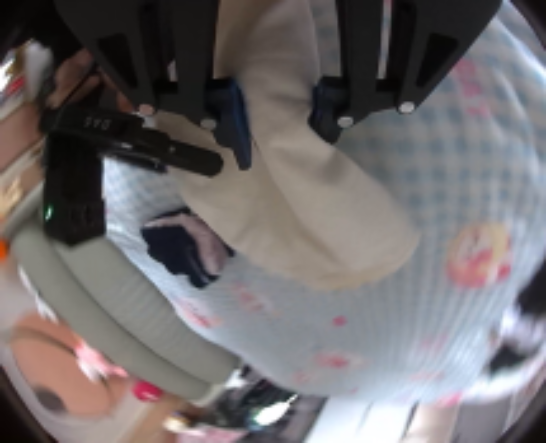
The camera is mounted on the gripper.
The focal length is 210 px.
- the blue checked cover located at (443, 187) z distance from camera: 17 centimeters
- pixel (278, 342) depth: 64 centimeters
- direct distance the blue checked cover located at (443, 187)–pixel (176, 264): 49 centimeters
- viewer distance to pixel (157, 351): 79 centimeters
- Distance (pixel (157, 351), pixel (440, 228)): 121 centimeters
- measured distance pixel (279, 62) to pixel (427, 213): 21 centimeters
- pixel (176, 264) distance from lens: 43 centimeters
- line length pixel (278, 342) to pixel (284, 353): 10 centimeters
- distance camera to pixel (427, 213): 19 centimeters
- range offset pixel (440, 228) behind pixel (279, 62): 11 centimeters
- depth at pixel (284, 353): 69 centimeters
